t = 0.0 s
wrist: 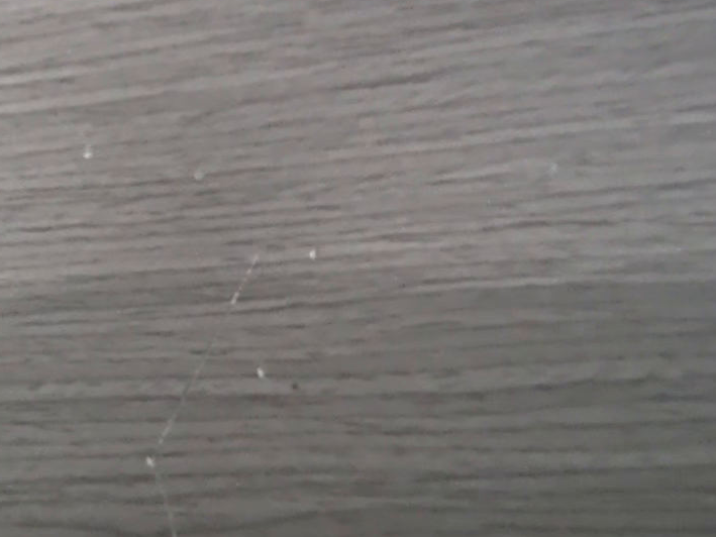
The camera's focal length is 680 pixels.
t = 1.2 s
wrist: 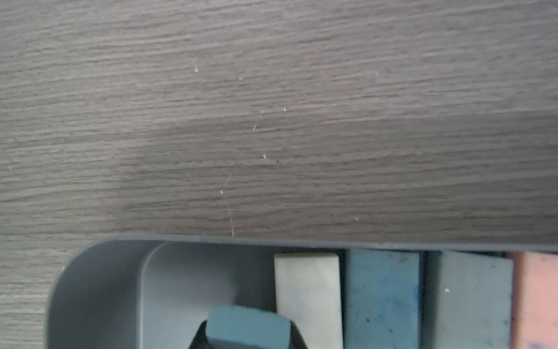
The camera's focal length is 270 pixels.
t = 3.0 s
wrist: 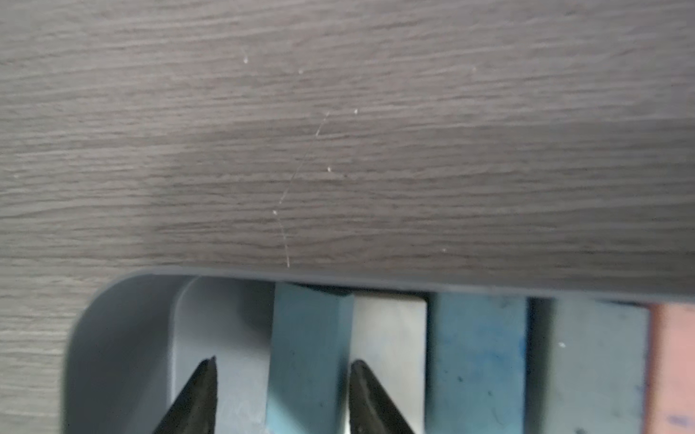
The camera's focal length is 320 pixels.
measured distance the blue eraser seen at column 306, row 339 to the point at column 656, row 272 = 4.3 inches
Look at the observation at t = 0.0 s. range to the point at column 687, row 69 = 5.1 inches
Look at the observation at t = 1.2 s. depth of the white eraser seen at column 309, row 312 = 4.0 inches
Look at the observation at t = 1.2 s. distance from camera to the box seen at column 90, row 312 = 3.5 inches
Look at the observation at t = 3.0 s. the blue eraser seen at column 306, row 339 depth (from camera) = 3.8 inches
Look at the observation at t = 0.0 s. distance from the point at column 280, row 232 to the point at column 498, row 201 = 1.4 inches
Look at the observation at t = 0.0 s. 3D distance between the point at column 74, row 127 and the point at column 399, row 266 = 2.4 inches
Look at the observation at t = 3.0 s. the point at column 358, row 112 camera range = 4.4 inches
